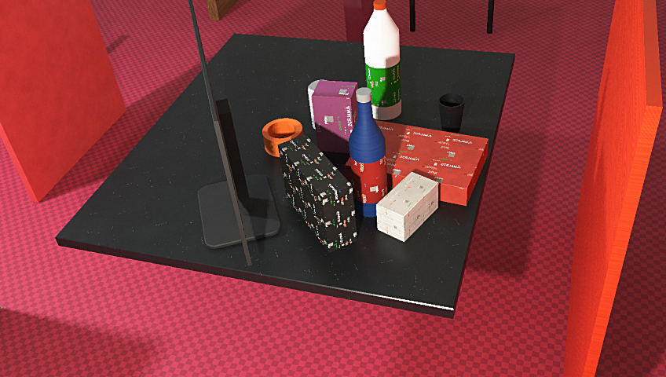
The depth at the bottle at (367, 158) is 1.42 meters.
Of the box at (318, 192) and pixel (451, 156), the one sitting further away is pixel (451, 156).
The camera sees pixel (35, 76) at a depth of 2.57 meters.
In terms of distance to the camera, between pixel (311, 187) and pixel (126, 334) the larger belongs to pixel (126, 334).
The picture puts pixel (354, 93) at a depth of 1.64 meters.
